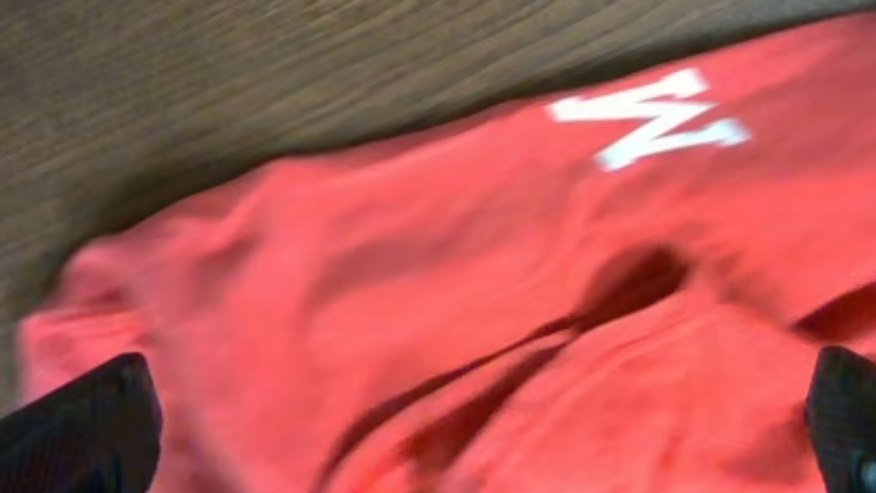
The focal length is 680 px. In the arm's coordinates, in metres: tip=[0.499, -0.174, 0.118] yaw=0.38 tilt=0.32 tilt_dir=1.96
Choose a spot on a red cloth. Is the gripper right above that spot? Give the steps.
Red cloth: pixel (479, 320)
Where the gripper would land: (485, 207)
Offset right in the image ≈ -0.002 m
Offset up in the image ≈ -0.038 m
Image right, in the arm's axes = (cos(yaw), sin(yaw)) = (cos(0.38), sin(0.38)) = (0.929, 0.371)
Image up, in the arm's axes = (-sin(yaw), cos(yaw)) = (-0.371, 0.929)
Move = offset right × image right + offset up × image up = -0.002 × (0.929, 0.371) + (-0.038) × (-0.371, 0.929) = (0.012, -0.036) m
Target = tip + move = (0.499, -0.174) + (0.012, -0.036) = (0.511, -0.210) m
Length of the move = √(0.012² + (-0.036)²) = 0.038 m
Lined up (within 0.02 m)? 0.038 ≥ 0.02, so no
